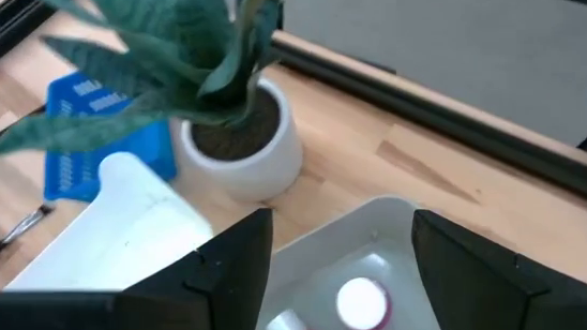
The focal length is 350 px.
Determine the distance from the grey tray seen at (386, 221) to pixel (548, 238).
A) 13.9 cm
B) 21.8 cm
A
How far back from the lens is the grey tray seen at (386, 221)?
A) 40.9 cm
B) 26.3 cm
B
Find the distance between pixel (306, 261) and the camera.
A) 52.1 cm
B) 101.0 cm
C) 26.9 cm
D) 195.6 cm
C
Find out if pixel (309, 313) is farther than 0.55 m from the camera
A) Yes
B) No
B
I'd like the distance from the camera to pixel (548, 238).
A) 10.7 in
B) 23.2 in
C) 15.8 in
A
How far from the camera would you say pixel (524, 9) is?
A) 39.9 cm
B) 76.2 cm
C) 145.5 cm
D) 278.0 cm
C
